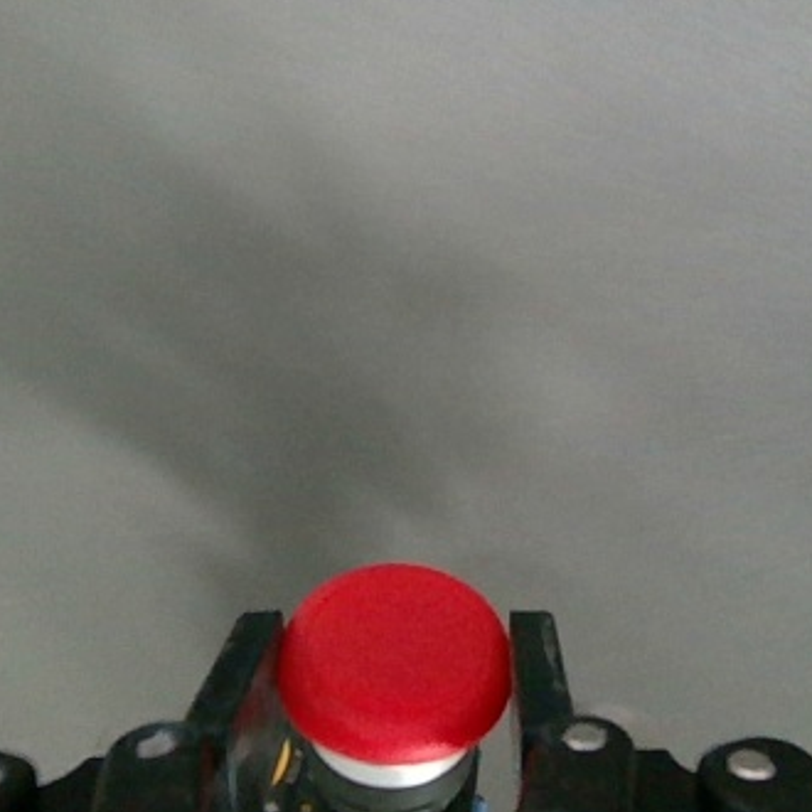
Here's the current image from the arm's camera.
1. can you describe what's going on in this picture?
a gripper's two dark jaws sit at the bottom of the view, on either side of a red, button-like object with a pale band under it. behind them is a plain grey surface with soft, blurry shadows across it.
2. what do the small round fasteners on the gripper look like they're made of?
shiny metal
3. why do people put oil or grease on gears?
it cuts down friction so they run smoothly and wear out more slowly.
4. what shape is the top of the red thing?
round, with a slightly domed look
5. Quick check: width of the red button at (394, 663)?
Approximately 33 mm
